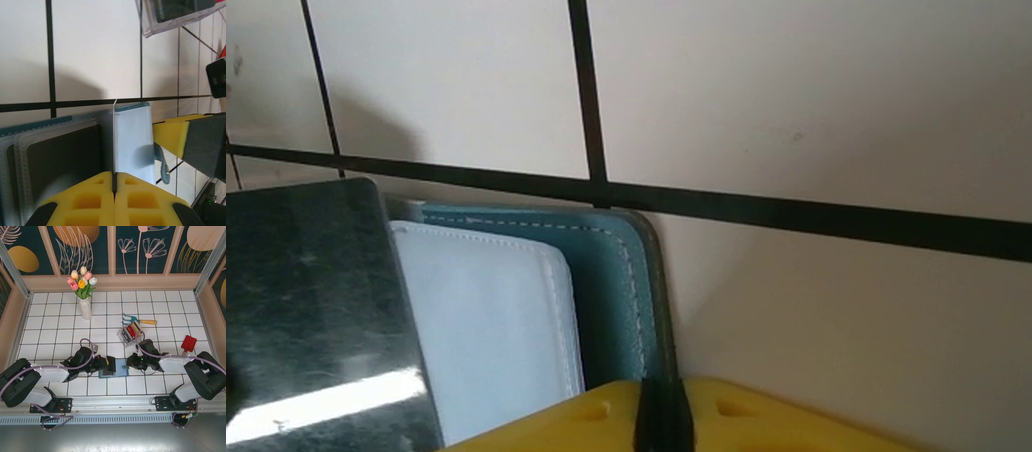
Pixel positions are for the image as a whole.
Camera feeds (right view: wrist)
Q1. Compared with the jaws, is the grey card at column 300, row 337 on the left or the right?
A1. left

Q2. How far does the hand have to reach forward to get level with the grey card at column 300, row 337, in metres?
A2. approx. 0.036 metres

